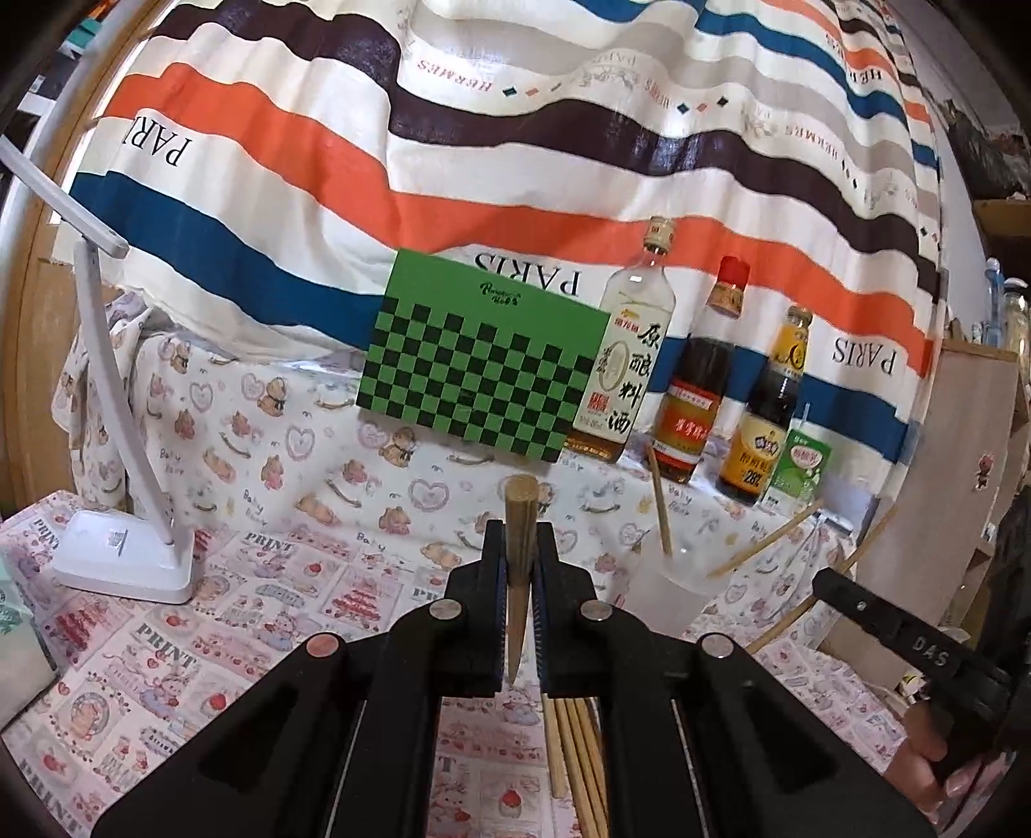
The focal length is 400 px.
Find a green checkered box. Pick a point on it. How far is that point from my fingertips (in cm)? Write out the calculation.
Where the fingertips would meet: pixel (512, 533), depth ≈ 13.1 cm
Green checkered box: pixel (484, 374), depth ≈ 30.1 cm
Ahead = object depth - fingertip depth = 30.1 - 13.1 = 17.0 cm
Right of the fingertips ≈ -2.2 cm
Down from the fingertips ≈ -7.8 cm
Total distance = √(ahead² + right² + down²) = √(17.0² + (-2.2)² + (-7.8)²) = 18.8 cm
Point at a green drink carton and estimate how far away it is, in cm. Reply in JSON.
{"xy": [799, 471], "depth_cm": 40.9}
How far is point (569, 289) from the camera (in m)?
0.42
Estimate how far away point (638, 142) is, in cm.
35.0
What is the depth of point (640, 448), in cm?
42.6
